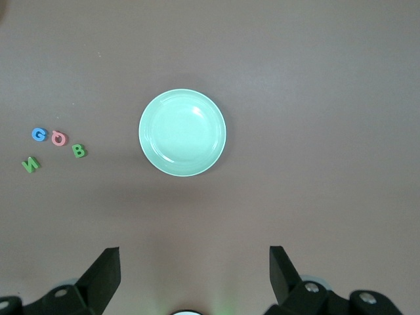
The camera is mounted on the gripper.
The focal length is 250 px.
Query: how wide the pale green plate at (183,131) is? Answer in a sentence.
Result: It's about 200mm across.
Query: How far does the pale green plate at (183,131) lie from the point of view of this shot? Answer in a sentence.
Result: The camera is 597mm from the pale green plate at (183,131).
